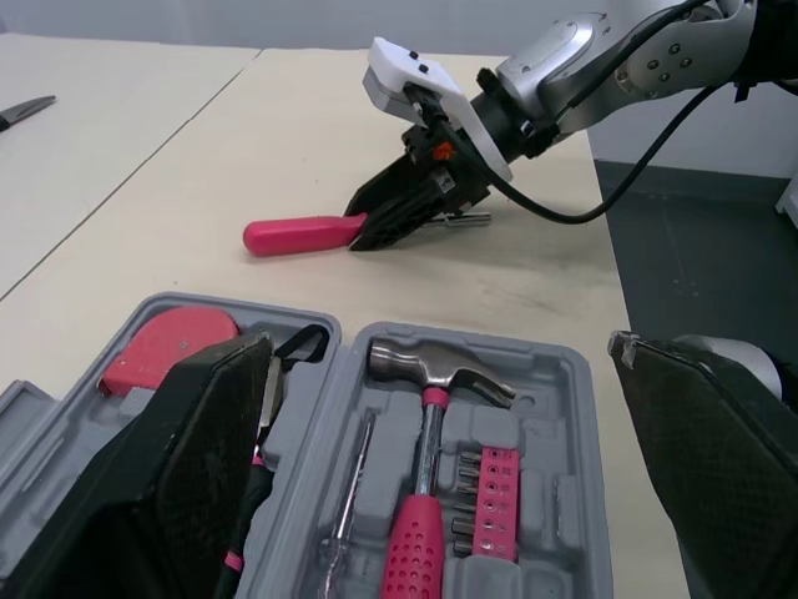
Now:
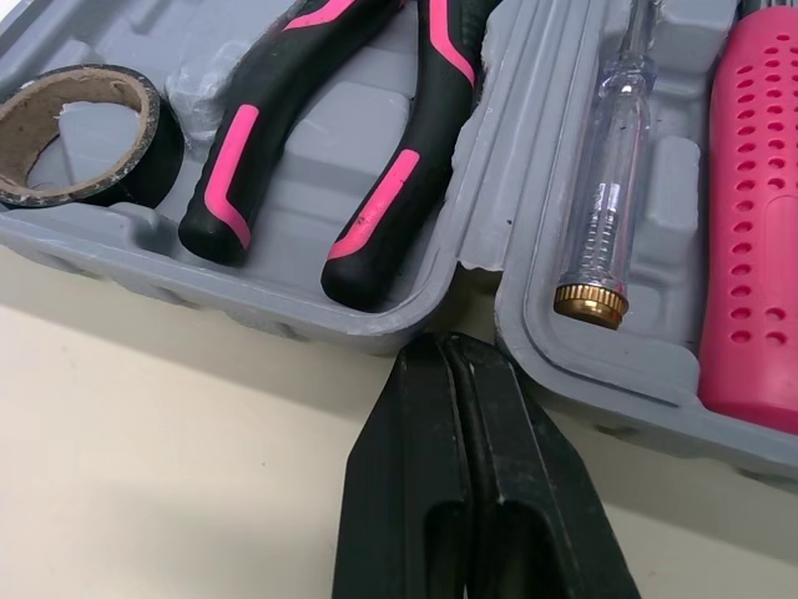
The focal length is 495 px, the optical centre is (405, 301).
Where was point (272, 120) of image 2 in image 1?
out of view
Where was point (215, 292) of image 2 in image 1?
out of view
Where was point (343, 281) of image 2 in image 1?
out of view
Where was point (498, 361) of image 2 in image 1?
on the gripper
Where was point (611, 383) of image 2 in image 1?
out of view
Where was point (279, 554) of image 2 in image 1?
out of view
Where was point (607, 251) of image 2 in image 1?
out of view
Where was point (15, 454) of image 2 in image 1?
out of view
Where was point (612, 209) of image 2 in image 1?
out of view
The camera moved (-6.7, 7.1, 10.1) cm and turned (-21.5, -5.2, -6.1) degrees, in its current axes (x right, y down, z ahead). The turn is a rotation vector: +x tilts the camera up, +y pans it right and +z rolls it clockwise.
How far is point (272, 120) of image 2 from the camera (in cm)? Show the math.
In image 1: out of view, so can't triangulate
Estimated depth ≈ 10.8 cm
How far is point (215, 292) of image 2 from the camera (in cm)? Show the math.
In image 1: out of view, so can't triangulate
Estimated depth ≈ 8.9 cm
